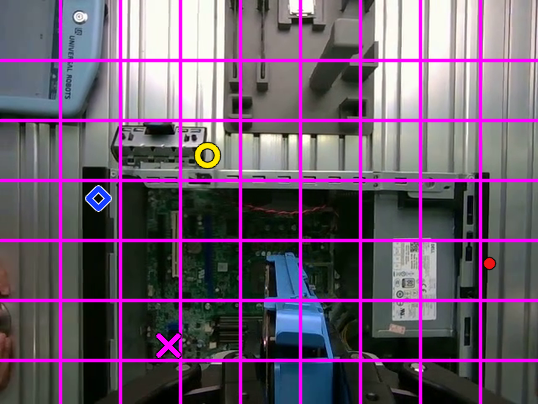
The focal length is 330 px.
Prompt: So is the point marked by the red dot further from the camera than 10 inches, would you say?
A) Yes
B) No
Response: A

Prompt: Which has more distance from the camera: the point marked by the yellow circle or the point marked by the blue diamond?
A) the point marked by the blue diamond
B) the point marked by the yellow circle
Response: B

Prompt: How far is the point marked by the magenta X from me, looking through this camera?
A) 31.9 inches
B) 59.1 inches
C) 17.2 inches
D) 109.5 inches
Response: C

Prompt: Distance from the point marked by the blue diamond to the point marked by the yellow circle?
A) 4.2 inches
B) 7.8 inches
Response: B

